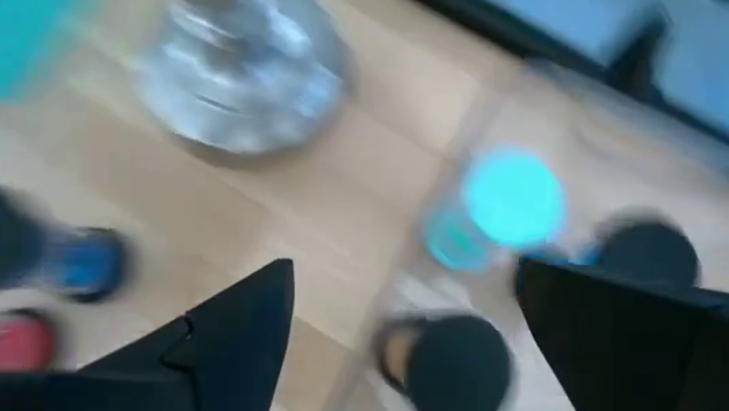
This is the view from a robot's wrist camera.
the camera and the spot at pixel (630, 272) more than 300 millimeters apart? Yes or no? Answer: no
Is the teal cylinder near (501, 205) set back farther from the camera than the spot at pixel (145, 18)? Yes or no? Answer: no
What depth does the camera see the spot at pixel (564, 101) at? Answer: about 32.5 centimeters
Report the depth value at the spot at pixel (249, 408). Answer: about 7.8 centimeters
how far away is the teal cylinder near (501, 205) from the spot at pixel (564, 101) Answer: about 17.4 centimeters
